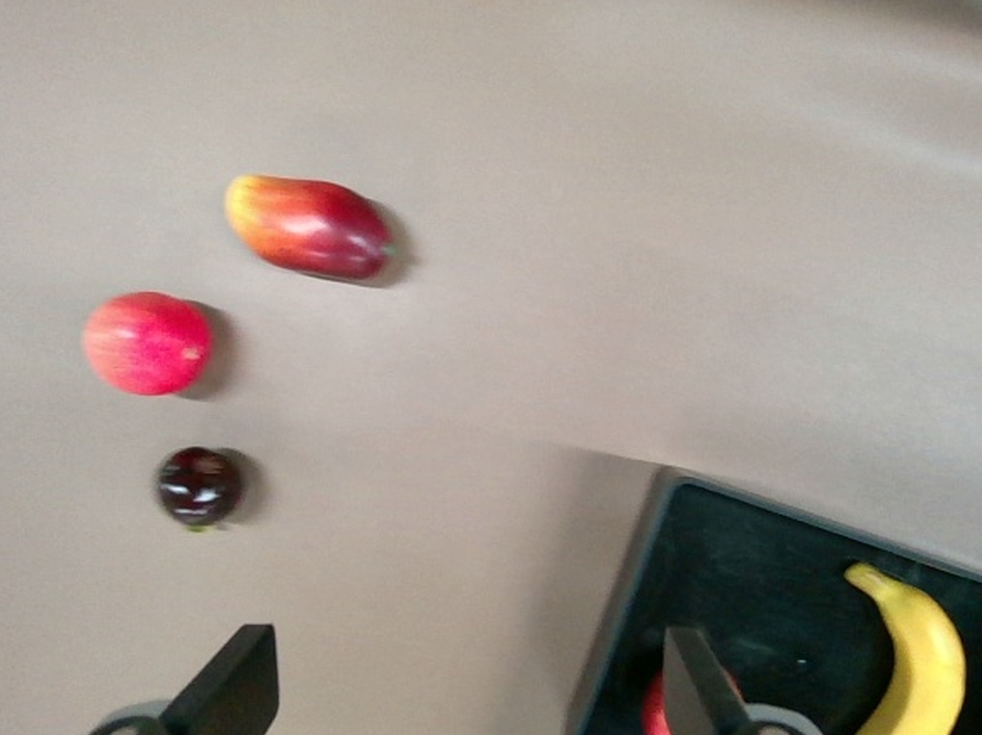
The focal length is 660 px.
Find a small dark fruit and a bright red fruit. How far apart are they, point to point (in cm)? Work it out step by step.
Small dark fruit: pixel (197, 486), depth ≈ 47.4 cm
Bright red fruit: pixel (146, 343), depth ≈ 45.2 cm
Gap in the image plane ≈ 10.4 cm
Depth gap = 47.4 - 45.2 = 2.2 cm
Total distance = √(gap in the image plane² + depth gap²) = √(10.4² + 2.2²) = 10.6 cm
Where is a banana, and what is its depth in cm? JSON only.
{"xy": [913, 669], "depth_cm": 45.1}
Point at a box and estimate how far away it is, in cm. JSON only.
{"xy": [632, 644], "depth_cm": 50.5}
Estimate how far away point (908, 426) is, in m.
0.47
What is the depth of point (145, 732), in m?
0.10
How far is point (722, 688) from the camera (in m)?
0.12
